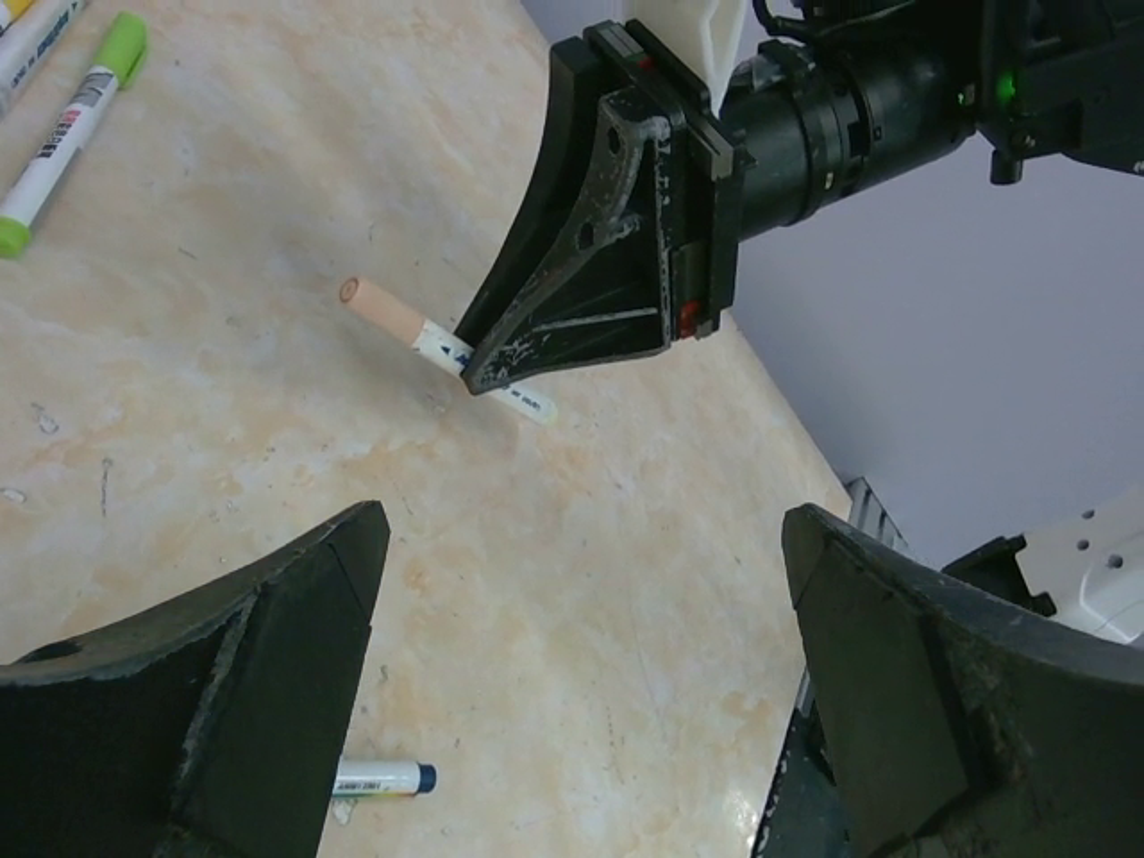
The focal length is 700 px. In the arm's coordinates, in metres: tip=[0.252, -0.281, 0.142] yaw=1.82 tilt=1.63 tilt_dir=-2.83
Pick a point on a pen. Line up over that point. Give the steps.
Pen: at (120, 58)
Where the gripper would land: (304, 705)
Error right in the picture ≈ -0.158 m
Error up in the picture ≈ 0.204 m
Picture right, in the arm's axes = (cos(yaw), sin(yaw)) = (cos(1.82), sin(1.82)) = (-0.247, 0.969)
Picture up, in the arm's axes = (-sin(yaw), cos(yaw)) = (-0.969, -0.247)
Move = error right · picture right + error up · picture up = -0.158 · (-0.247, 0.969) + 0.204 · (-0.969, -0.247) = (-0.159, -0.203) m
New position = tip + move = (0.252, -0.281) + (-0.159, -0.203) = (0.093, -0.484) m
Distance to move = √((-0.159)² + (-0.203)²) = 0.258 m
Already lined up (within 0.02 m)? 0.258 ≥ 0.02, so no
